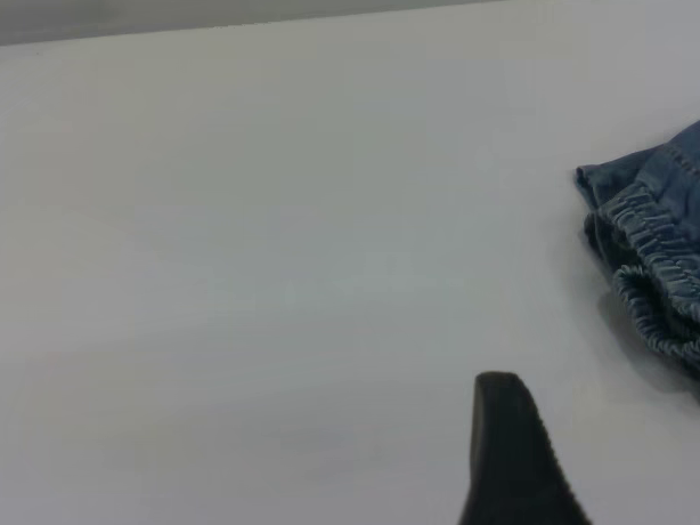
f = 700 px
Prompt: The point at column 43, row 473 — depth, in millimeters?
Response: 462 mm

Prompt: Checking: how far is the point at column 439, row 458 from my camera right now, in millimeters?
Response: 469 mm

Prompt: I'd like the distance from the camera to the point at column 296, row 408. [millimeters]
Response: 488 mm

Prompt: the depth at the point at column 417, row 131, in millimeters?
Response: 635 mm

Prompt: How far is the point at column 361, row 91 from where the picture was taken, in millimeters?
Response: 663 mm

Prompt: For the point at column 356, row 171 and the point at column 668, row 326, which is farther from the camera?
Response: the point at column 356, row 171

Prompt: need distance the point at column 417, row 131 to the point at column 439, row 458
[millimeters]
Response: 301 mm

